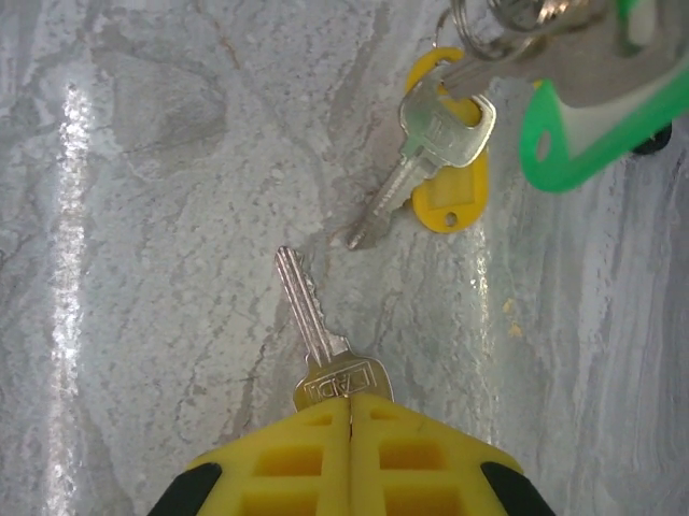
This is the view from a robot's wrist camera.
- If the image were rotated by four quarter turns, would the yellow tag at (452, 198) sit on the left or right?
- right
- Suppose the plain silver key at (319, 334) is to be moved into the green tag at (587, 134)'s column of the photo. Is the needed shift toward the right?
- yes
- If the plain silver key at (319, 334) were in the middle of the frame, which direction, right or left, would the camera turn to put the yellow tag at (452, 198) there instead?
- right
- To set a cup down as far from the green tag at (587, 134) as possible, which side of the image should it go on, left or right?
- left
